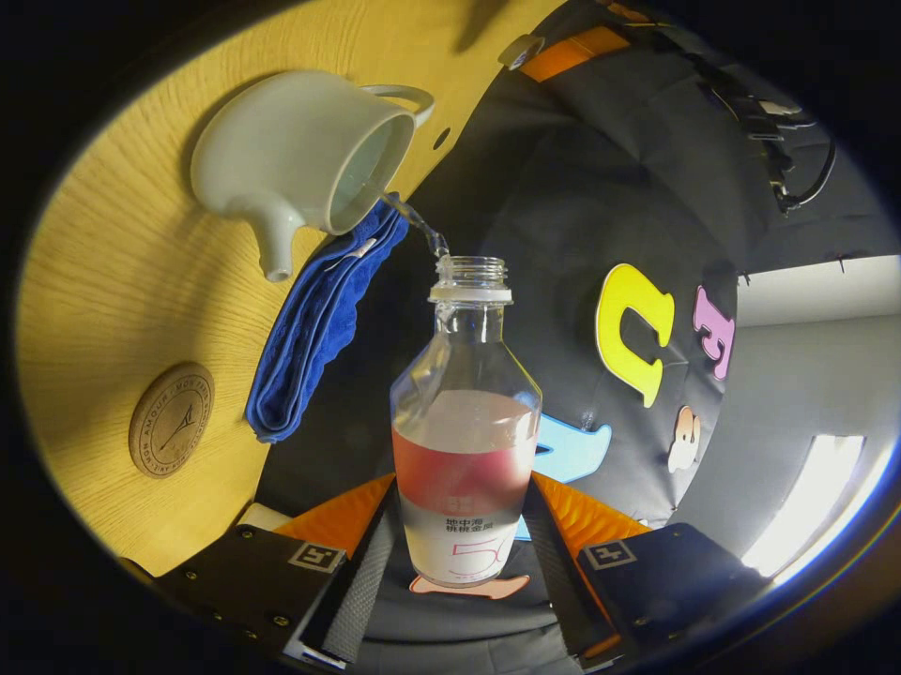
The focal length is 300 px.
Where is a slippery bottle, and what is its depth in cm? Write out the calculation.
Position in the image: (465, 392)
Opposite edges: (392, 421), (538, 421)
Size in the image = 538 − 392 = 146 px
Actual size ≈ 5.2 cm
Depth = focal length × actual size ÷ size in the image = 300 × 5.2 ÷ 146 = 10.7 cm
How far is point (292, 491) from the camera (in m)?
0.41
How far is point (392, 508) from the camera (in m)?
0.11
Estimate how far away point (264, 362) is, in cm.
20.0
